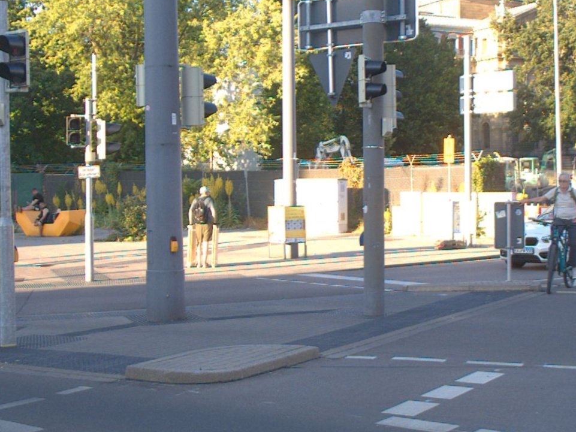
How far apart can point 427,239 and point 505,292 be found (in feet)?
51.1

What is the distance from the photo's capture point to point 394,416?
6.69 m

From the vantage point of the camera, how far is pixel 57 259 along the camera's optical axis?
27.1 m

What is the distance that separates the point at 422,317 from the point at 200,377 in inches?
191

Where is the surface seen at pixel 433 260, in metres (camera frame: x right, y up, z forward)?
(3.47, -1.02, 23.04)

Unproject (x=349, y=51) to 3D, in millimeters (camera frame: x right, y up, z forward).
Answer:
(833, 2125, 13075)

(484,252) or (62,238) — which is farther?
(62,238)

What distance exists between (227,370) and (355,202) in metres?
28.5

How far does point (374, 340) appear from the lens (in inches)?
409

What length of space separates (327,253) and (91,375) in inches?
676

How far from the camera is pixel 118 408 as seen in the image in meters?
7.20

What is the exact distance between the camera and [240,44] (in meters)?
52.0

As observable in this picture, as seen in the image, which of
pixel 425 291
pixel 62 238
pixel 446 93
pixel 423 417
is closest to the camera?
pixel 423 417

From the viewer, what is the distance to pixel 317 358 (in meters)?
9.15

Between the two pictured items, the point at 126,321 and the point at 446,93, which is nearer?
the point at 126,321

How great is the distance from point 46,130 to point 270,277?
1947 inches

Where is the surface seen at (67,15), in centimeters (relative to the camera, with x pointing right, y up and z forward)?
(-1229, 1065, 5386)

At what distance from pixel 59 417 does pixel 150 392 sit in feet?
3.18

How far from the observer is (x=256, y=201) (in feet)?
128

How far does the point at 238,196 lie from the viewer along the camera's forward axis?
39.6m

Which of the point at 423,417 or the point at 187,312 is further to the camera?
the point at 187,312

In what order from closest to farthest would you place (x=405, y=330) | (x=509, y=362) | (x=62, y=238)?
1. (x=509, y=362)
2. (x=405, y=330)
3. (x=62, y=238)

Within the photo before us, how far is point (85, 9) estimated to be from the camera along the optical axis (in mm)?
52011
